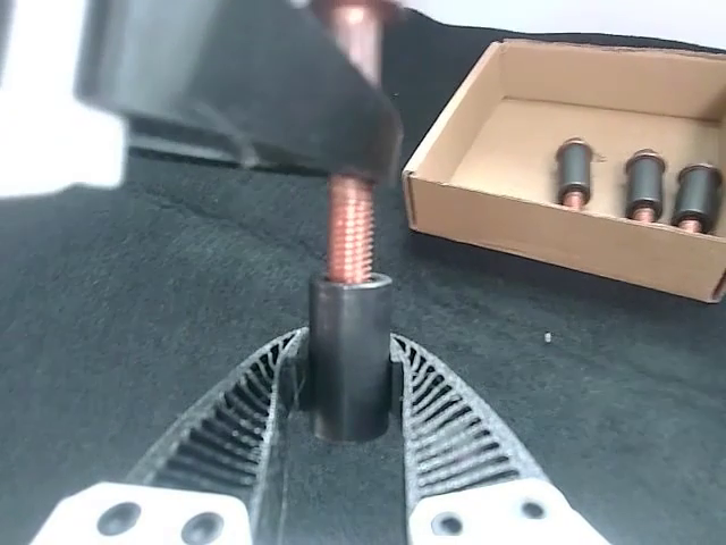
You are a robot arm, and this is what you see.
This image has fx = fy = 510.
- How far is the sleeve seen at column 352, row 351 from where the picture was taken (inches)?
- Roughly 4.6 inches
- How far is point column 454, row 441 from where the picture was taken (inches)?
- Roughly 3.7 inches
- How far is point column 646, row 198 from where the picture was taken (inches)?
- Roughly 9.9 inches
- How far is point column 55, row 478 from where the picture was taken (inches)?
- Roughly 8.7 inches
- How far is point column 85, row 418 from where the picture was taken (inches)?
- Roughly 9.4 inches
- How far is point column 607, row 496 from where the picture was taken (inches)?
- Roughly 7.5 inches
